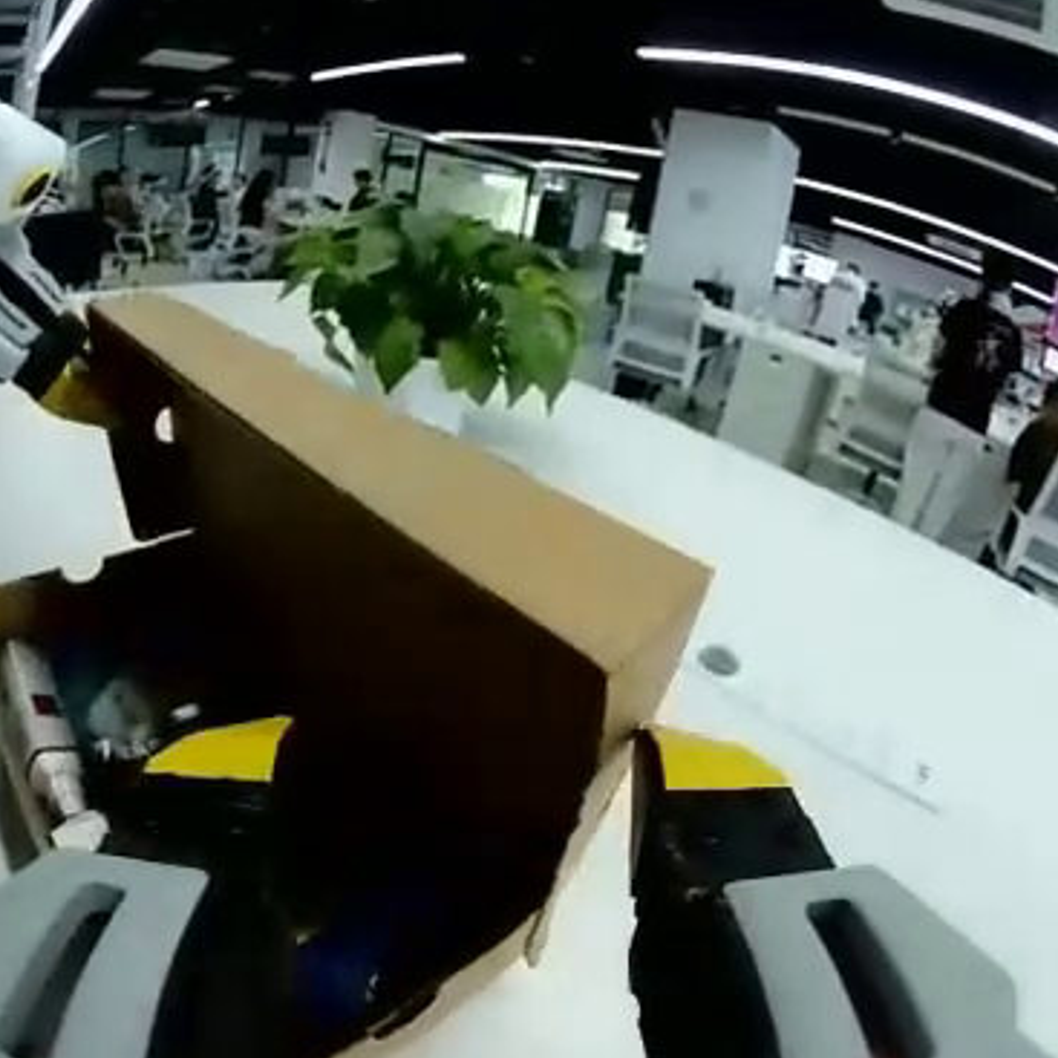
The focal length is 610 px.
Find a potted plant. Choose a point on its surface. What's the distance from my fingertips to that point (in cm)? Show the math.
Where the fingertips would meet: pixel (512, 693), depth ≈ 12.8 cm
Potted plant: pixel (451, 309), depth ≈ 63.3 cm
Forward = object depth − fingertip depth = 63.3 − 12.8 = 50.5 cm
Right of the fingertips ≈ -2.2 cm
Down from the fingertips ≈ -19.7 cm
Distance = √(forward² + right² + down²) = √(50.5² + (-2.2)² + (-19.7)²) = 54.3 cm
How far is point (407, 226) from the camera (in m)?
0.588
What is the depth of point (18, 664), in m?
0.249
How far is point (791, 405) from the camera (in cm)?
275.3
